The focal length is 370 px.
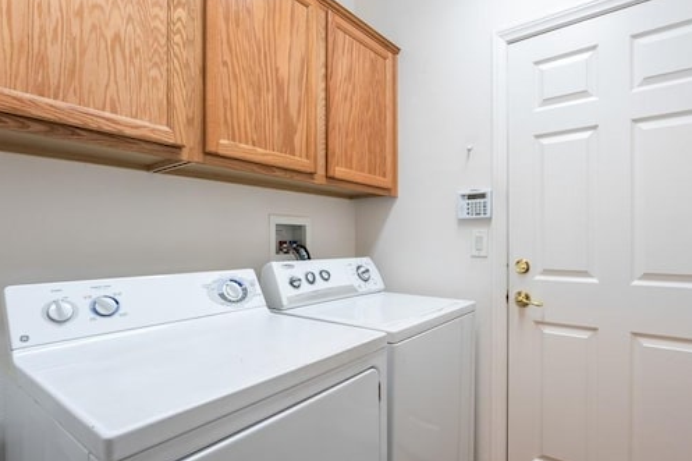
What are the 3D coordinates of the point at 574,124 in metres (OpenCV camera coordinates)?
(0.96, -0.44, 1.51)

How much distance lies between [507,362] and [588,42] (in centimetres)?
142

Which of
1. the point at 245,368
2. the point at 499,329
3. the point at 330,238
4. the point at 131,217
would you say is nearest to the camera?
the point at 245,368

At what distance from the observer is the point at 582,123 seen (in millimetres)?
1493

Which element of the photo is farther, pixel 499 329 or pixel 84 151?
pixel 499 329

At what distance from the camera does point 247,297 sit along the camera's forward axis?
143 cm

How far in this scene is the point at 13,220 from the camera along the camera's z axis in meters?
1.16

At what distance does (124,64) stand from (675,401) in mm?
2125

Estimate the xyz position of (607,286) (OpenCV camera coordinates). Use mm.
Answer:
(1064, 227, 1416)

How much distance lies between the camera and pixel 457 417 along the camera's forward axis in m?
1.49

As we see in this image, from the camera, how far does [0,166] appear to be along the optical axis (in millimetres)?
1147

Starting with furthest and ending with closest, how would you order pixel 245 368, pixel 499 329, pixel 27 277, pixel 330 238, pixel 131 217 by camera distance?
pixel 330 238 → pixel 499 329 → pixel 131 217 → pixel 27 277 → pixel 245 368

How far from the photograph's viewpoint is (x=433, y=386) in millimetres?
1320

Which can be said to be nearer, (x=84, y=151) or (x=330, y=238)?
(x=84, y=151)

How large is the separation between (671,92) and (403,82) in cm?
122

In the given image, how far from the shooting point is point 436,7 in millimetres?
1973

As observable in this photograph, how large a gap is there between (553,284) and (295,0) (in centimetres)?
159

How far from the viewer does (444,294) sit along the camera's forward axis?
6.19 ft

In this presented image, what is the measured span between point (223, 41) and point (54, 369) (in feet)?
3.49

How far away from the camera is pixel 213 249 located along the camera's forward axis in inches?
64.1

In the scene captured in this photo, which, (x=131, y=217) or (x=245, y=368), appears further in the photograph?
(x=131, y=217)

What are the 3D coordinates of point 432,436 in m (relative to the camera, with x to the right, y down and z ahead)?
(0.32, 0.76, 1.31)

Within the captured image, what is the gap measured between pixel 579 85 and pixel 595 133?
213 millimetres
